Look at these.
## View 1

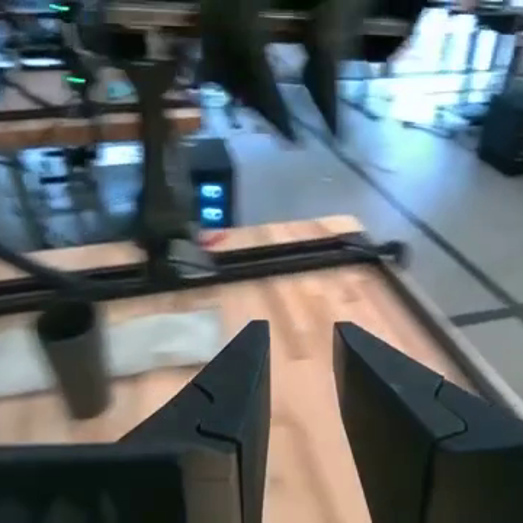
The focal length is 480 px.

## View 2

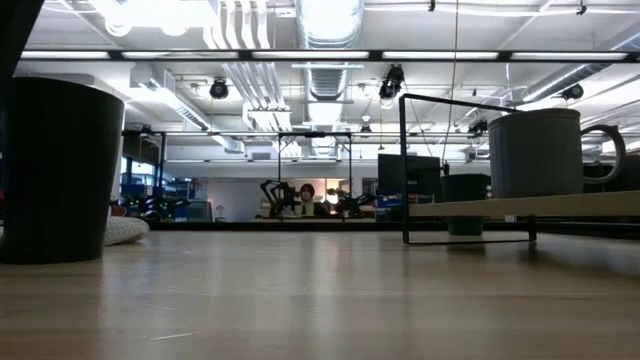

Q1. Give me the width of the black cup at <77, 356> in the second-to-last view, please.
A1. 2.3 in

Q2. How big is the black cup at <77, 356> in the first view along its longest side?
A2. 5.6 in

